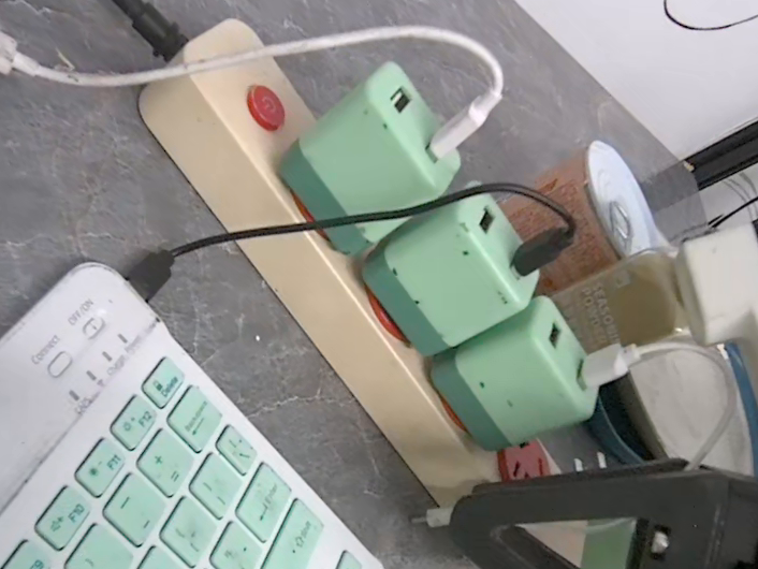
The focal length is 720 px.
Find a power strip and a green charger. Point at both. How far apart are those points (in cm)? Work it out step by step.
Power strip: pixel (208, 131), depth ≈ 24.2 cm
Green charger: pixel (359, 168), depth ≈ 22.5 cm
Difference in the image plane ≈ 5.2 cm
Depth difference = 24.2 - 22.5 = 1.7 cm
Distance = sqrt(difference in the image plane^2 + depth difference^2) = sqrt(5.2^2 + 1.7^2) = 5.5 cm
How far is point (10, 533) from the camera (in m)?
0.175
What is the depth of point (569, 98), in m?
0.572
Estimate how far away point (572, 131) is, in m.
0.554
